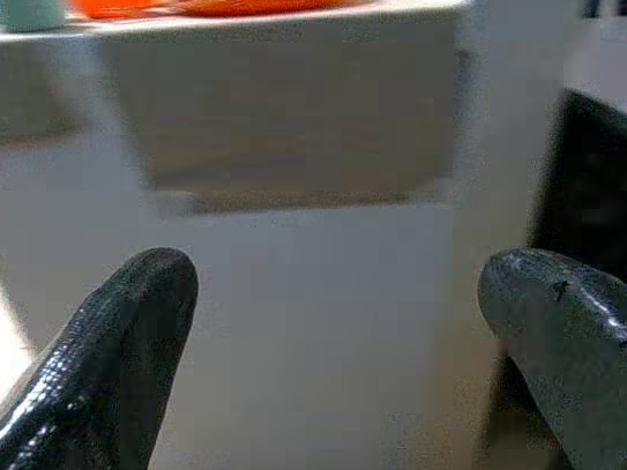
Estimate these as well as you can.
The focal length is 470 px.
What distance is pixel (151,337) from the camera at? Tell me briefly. Estimated at 7.6 centimeters.
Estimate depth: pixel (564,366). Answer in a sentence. It's roughly 7.6 centimeters from the lens.
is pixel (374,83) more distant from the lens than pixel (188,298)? yes
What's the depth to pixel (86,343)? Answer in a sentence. It's 6.3 centimeters away.
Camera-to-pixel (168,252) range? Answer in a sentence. That's 9.4 centimeters.
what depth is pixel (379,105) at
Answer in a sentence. Its depth is about 44.3 centimeters.
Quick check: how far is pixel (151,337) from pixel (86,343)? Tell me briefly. Just about 1.4 centimeters.
